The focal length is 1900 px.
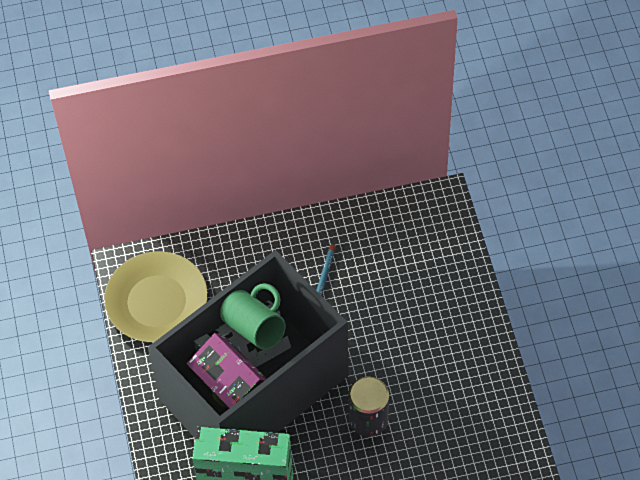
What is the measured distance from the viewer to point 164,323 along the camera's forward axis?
12.037ft

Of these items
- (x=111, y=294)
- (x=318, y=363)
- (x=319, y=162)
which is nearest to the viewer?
(x=318, y=363)

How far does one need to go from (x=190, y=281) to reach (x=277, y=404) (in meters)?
0.375

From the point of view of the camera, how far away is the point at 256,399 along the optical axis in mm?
3369

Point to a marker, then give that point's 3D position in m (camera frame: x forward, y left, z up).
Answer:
(326, 269), at (3.711, -0.013, -0.058)

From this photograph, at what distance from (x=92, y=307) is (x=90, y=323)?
4.2 centimetres

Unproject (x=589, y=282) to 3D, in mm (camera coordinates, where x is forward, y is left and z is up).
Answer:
(4487, -635, -100)

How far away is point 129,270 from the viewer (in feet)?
12.189

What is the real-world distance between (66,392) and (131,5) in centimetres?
110.9

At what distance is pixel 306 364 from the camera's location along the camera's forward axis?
3.420 metres

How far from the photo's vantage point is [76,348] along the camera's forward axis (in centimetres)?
442.8

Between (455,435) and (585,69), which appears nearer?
(455,435)

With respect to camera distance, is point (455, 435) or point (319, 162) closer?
point (455, 435)

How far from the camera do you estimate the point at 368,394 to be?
3.467 metres

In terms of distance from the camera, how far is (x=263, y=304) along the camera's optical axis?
135.25 inches

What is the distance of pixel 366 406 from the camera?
3455 mm

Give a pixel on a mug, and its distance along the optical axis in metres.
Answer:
[254,317], 3.397 metres

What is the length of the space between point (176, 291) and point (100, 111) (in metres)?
0.383

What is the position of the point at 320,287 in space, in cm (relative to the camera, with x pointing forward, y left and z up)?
(369.1, -0.1, -9.2)
